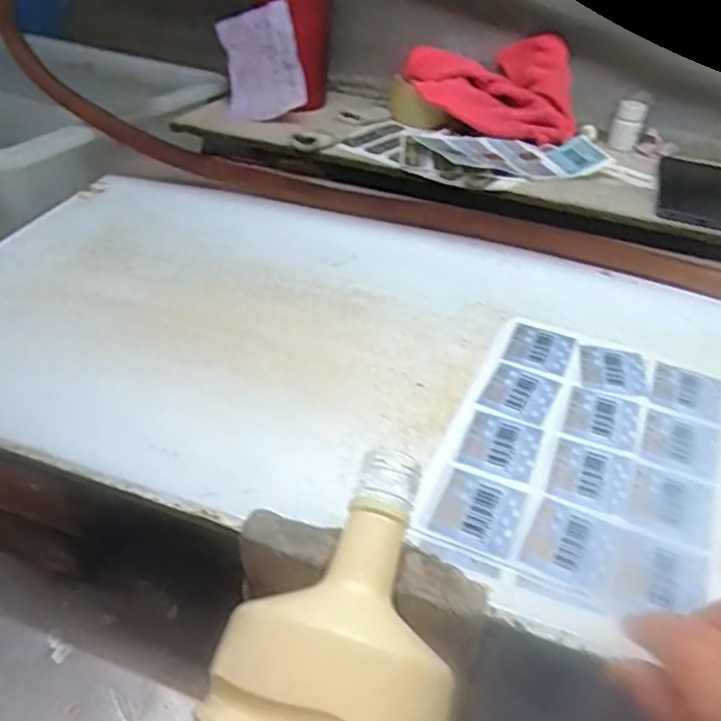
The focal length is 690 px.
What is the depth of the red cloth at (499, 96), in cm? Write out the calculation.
Edges: (402, 78), (570, 63)
Physical size ≈ 18.6 cm
Apparent size = √((570 - 402)² + (78 - 63)²) = 169 px
Distance = focal length × physical size / apparent size = 690 × 18.6 / 169 = 75.9 cm
